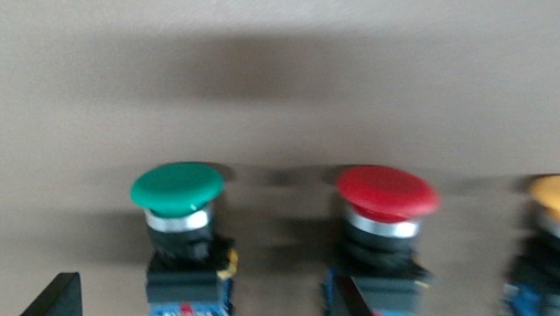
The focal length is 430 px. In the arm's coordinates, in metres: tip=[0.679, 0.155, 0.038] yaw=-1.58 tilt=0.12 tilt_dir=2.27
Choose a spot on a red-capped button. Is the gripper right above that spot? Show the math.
Red-capped button: pixel (386, 192)
Where the gripper would land: (217, 261)
Offset right in the image ≈ 0.070 m
Offset up in the image ≈ 0.032 m
Image right, in the arm's axes = (cos(yaw), sin(yaw)) = (cos(-1.58), sin(-1.58)) = (-0.009, -1.000)
Image up, in the arm's axes = (-sin(yaw), cos(yaw)) = (1.000, -0.009)
Move = offset right * image right + offset up * image up = 0.070 * (-0.009, -1.000) + 0.032 * (1.000, -0.009) = (0.031, -0.070) m
New position = tip + move = (0.679, 0.155) + (0.031, -0.070) = (0.710, 0.085) m
Distance to move = sqrt(0.031^2 + (-0.070)^2) = 0.077 m
Lined up (within 0.02 m)? 0.077 >= 0.02, so no
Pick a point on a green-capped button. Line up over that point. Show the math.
Green-capped button: pixel (178, 188)
Where the gripper would land: (217, 261)
Offset right in the image ≈ -0.015 m
Offset up in the image ≈ 0.033 m
Image right, in the arm's axes = (cos(yaw), sin(yaw)) = (cos(-1.58), sin(-1.58)) = (-0.009, -1.000)
Image up, in the arm's axes = (-sin(yaw), cos(yaw)) = (1.000, -0.009)
Move = offset right * image right + offset up * image up = -0.015 * (-0.009, -1.000) + 0.033 * (1.000, -0.009) = (0.033, 0.015) m
New position = tip + move = (0.679, 0.155) + (0.033, 0.015) = (0.712, 0.170) m
Distance to move = sqrt(0.033^2 + 0.015^2) = 0.036 m
Already lined up (within 0.02 m)? 0.036 >= 0.02, so no
